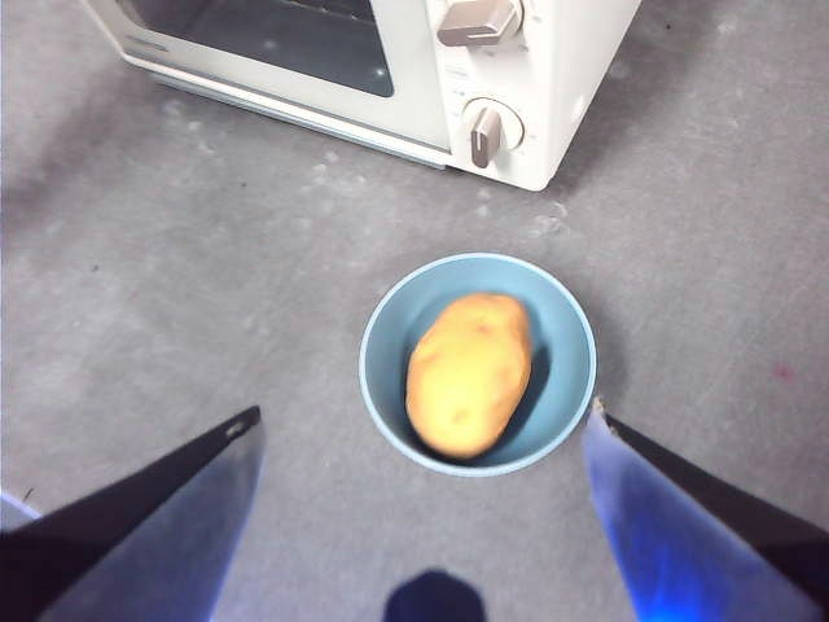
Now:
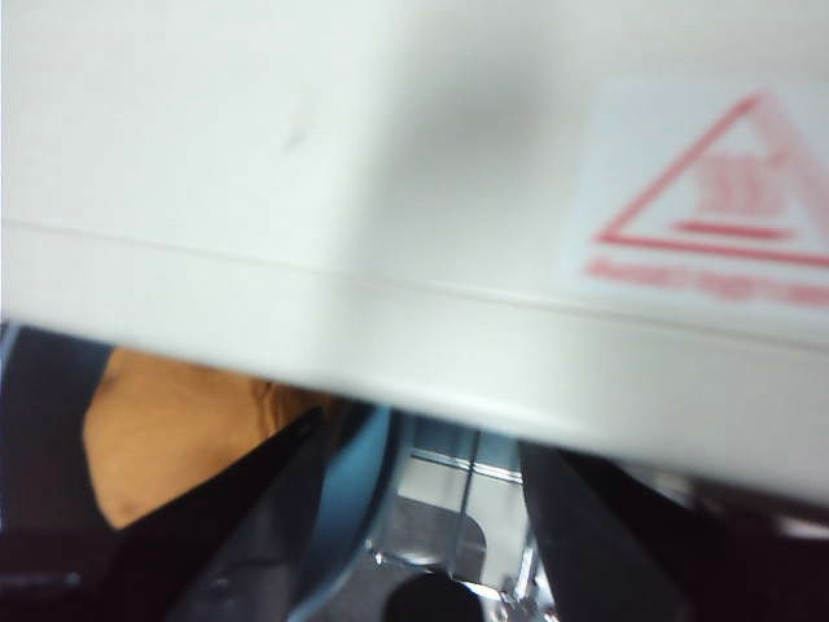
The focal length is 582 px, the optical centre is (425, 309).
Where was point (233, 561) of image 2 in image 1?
on the gripper
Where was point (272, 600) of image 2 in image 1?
on the gripper
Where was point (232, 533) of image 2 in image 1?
on the gripper
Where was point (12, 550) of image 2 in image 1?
on the gripper
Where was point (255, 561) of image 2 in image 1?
on the gripper
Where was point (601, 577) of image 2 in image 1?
on the gripper
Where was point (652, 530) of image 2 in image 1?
on the gripper
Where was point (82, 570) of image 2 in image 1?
on the gripper
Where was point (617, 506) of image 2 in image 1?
on the gripper
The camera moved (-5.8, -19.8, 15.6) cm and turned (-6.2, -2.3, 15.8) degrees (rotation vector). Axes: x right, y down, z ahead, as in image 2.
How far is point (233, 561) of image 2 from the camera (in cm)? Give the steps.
Match in image 1: it moves with the camera, so can't triangulate
Depth by eye: about 8.1 cm
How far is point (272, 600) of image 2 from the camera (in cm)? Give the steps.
Match in image 1: it moves with the camera, so can't triangulate
Depth by eye: about 9.7 cm
